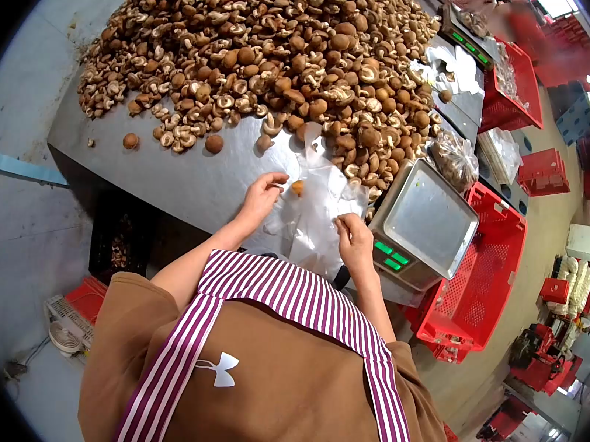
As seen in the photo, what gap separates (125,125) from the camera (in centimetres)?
56.1

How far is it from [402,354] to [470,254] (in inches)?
37.86

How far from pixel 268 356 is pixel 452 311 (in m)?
1.18

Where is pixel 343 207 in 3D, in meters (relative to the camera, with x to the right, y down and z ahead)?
(0.132, -0.037, 0.614)

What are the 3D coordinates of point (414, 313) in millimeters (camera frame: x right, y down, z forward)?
(448, 352, 719)

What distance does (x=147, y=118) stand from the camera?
22.18 inches

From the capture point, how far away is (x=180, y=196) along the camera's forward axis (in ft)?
1.97

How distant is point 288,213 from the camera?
2.040 feet

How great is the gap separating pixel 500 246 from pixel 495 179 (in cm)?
118.8

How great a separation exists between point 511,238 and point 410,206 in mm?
718

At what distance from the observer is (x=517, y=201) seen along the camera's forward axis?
151.2cm

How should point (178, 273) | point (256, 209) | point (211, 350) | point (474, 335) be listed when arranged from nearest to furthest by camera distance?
1. point (211, 350)
2. point (178, 273)
3. point (256, 209)
4. point (474, 335)

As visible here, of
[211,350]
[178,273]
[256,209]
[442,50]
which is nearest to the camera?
[211,350]

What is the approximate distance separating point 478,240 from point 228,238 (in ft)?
4.11

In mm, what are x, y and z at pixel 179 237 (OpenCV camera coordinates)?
(-769, 108, 1371)

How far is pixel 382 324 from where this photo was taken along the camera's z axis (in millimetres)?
398

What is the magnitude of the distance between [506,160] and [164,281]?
2.44 m

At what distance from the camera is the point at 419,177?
0.54 meters

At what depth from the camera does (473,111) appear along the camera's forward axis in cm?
65.5

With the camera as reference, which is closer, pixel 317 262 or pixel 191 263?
pixel 191 263

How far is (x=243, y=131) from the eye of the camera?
23.45 inches

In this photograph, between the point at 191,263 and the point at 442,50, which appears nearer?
the point at 191,263
